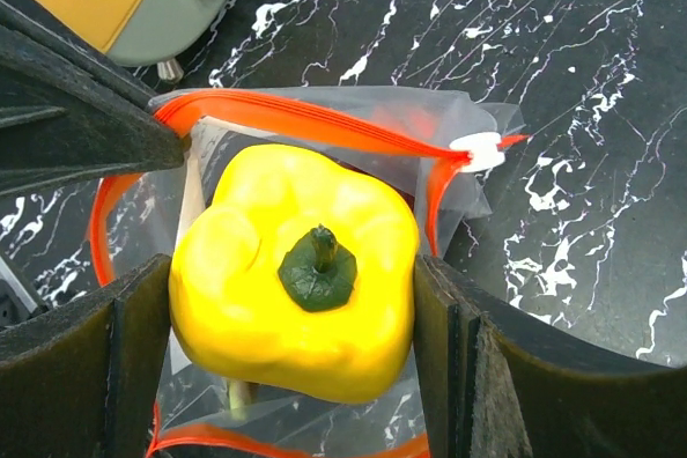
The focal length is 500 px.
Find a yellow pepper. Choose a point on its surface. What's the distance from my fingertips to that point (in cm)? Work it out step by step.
Where the fingertips would meet: at (294, 265), depth ~ 14.9 cm
Yellow pepper: at (292, 280), depth ~ 12.6 cm
Ahead = object depth - fingertip depth = 12.6 - 14.9 = -2.3 cm
Right of the fingertips ~ 0.1 cm
Down from the fingertips ~ 0.1 cm
Total distance = sqrt(ahead**2 + right**2 + down**2) = sqrt((-2.3)**2 + 0.1**2 + 0.1**2) = 2.3 cm
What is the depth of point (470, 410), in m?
0.097
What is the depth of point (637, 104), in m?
0.337
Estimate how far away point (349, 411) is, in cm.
34.8
